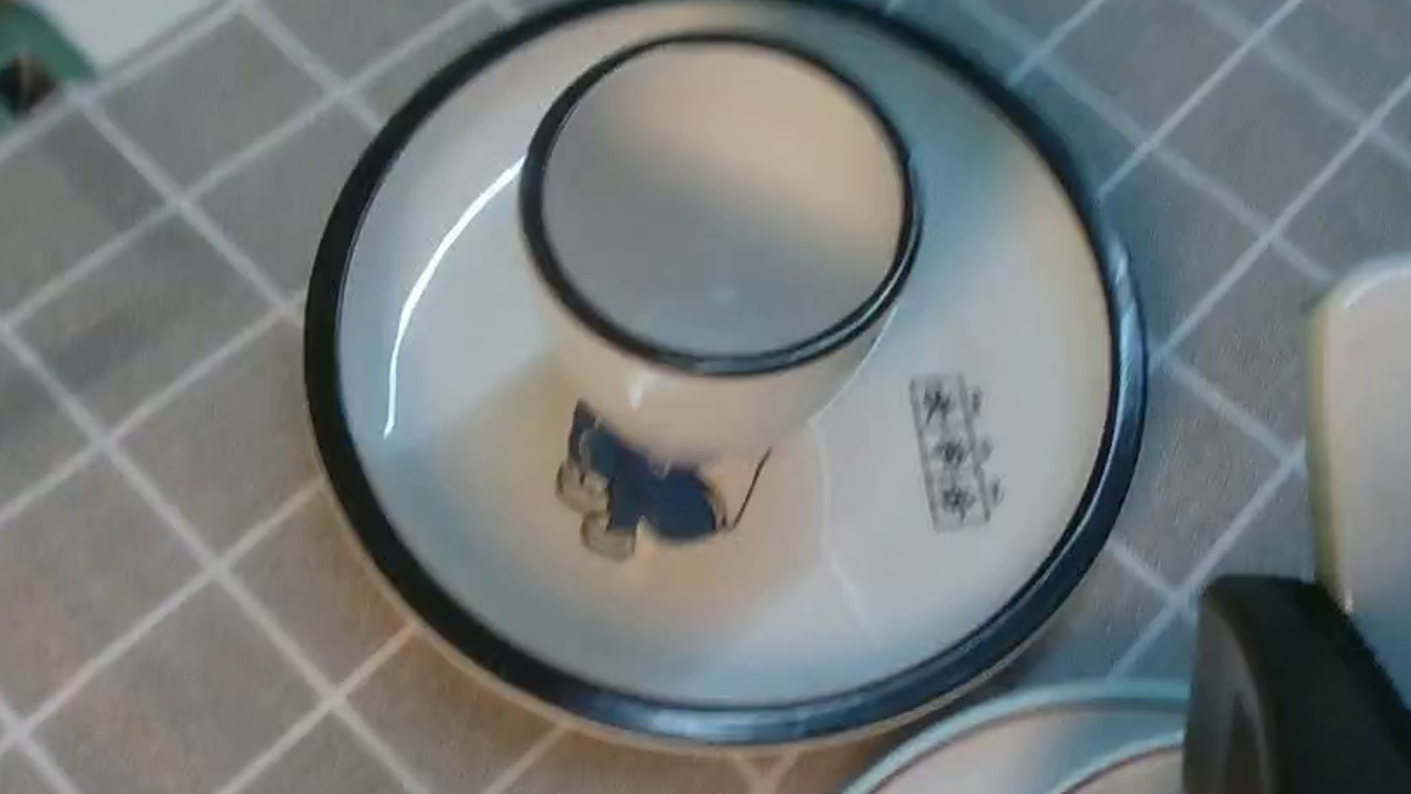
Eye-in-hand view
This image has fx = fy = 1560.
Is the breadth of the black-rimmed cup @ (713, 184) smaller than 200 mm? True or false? true
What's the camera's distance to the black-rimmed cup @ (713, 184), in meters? Close to 0.312 m.
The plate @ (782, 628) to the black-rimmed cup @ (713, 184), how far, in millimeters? Roughly 98 mm in a straight line.
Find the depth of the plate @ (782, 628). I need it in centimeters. 33.6 cm, roughly.
